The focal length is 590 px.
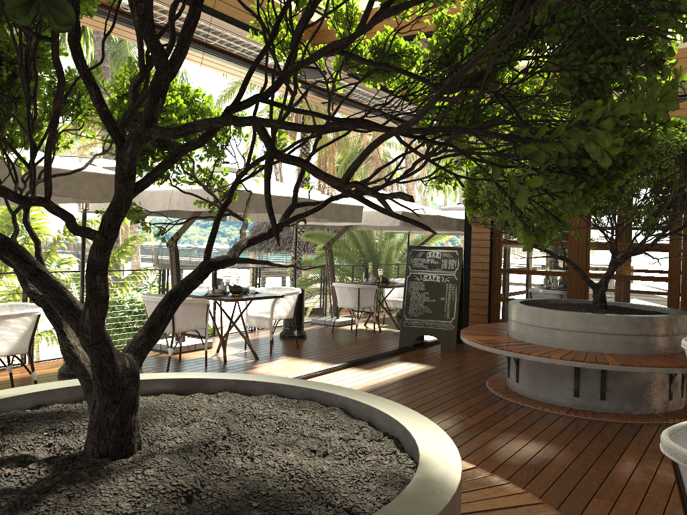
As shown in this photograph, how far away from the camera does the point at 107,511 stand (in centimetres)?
120

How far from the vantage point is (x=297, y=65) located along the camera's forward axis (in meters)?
1.15

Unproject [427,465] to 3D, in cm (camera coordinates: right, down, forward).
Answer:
(21, 54, 146)

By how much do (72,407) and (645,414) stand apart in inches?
185

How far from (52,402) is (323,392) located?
3.12ft

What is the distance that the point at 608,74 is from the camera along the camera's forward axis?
1505 mm

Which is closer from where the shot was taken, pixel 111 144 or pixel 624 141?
pixel 624 141

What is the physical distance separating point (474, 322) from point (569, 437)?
5.00 meters

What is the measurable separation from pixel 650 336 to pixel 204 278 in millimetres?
4524

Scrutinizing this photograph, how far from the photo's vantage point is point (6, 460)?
144cm

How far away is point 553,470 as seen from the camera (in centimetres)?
375

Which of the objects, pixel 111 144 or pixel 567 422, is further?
pixel 567 422

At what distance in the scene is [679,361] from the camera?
481 cm

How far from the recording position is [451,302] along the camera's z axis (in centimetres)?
802

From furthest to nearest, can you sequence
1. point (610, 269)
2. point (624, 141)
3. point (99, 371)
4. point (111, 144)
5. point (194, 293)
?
point (194, 293) → point (610, 269) → point (111, 144) → point (99, 371) → point (624, 141)

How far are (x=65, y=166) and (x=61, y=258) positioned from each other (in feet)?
33.8

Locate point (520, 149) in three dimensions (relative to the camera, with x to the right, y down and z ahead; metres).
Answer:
(0.20, -0.11, 0.66)

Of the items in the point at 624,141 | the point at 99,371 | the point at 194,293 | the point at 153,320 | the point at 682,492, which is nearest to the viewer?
the point at 624,141

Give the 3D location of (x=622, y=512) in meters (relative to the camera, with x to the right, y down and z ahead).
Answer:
(1.49, 1.42, 3.17)

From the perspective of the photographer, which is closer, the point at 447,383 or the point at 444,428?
the point at 444,428

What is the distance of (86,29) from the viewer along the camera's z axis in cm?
1571

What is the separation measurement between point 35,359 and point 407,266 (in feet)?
28.8

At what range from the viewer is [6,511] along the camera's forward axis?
119 cm
